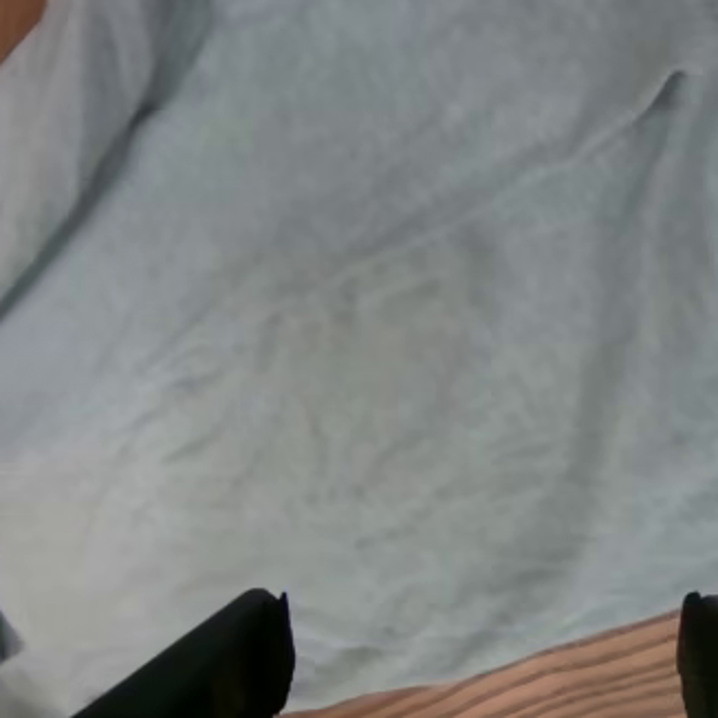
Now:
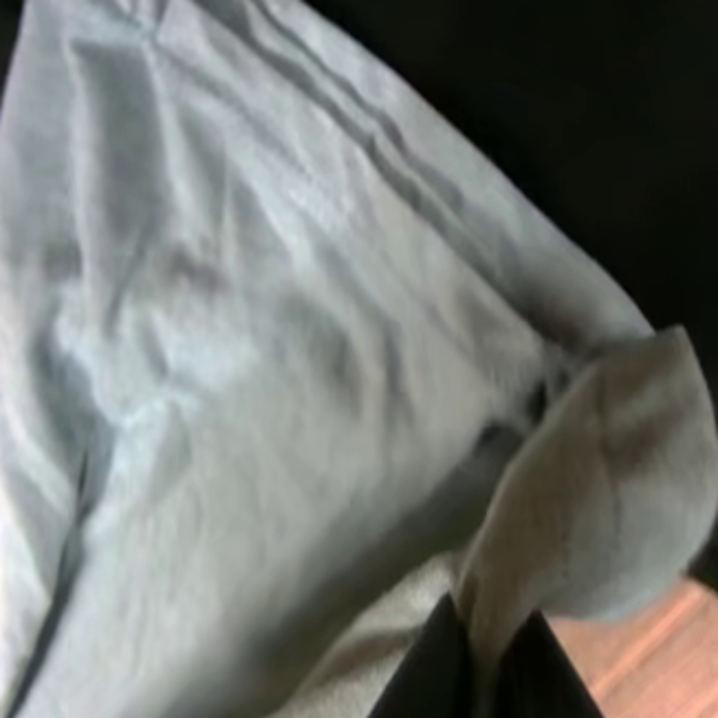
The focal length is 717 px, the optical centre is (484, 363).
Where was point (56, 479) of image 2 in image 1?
[137, 51]
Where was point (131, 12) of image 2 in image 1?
out of view
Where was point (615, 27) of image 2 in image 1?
out of view
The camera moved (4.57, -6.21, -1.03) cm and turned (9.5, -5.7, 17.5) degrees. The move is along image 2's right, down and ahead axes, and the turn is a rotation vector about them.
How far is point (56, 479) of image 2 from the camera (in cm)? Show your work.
In image 1: (137, 51)
Lens distortion: small
Corrected for the turn = (137, 51) rotated by (-9.5, 5.7, -17.5) degrees = (180, 289)
Disparity in y = 289 - 479 = -190 px
Pixels from centre = 289 - 363 = -74 px
Depth = (focal length * move down - pixels from centre * move ahead) / disparity = (717 * (-6.21) - (-74) * (-1.03)) / (-190) = (-4452.57 - 76.22) / (-190) = -4528.79 / (-190) = 23.8 cm
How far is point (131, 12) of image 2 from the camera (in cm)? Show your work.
In image 1: out of view, so can't triangulate
Depth by eye ≈ 17.5 cm
